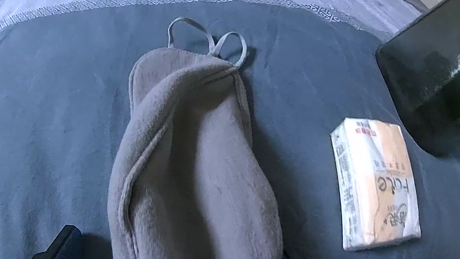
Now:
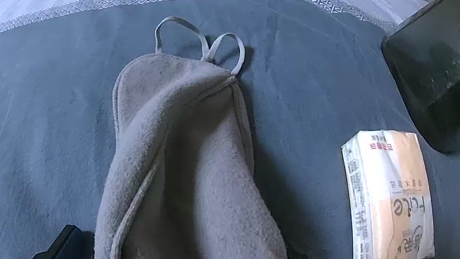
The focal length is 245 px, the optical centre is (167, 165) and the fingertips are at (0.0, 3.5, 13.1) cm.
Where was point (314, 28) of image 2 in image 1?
[311, 34]
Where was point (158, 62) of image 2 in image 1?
[169, 55]
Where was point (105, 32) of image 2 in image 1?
[122, 27]
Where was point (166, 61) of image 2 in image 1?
[176, 54]
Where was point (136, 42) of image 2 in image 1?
[151, 37]
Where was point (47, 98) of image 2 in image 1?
[67, 81]
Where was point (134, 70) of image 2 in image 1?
[148, 61]
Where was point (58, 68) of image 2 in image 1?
[78, 55]
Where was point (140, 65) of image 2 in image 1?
[154, 57]
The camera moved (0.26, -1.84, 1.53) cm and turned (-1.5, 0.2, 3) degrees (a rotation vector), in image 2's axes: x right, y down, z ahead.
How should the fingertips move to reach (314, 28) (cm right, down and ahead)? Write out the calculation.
Same point in image 1: (311, 34)
Lens distortion: too large to triangulate
Estimated depth ~ 15.9 cm
Right of the camera ~ 12.8 cm
Down from the camera ~ -11.9 cm
Offset = (right, down, depth) - fingertips = (12.8, -11.9, 15.9) - (0.0, 3.5, 13.1) = (12.8, -15.4, 2.8) cm
Is that point where the fingertips would close? no
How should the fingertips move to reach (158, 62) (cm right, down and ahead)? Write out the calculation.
Same point in image 1: (169, 55)
Lens distortion: too large to triangulate
Estimated depth ~ 13.9 cm
Right of the camera ~ -0.6 cm
Down from the camera ~ -6.3 cm
Offset = (right, down, depth) - fingertips = (-0.6, -6.3, 13.9) - (0.0, 3.5, 13.1) = (-0.6, -9.8, 0.8) cm
Is that point where the fingertips would close? no
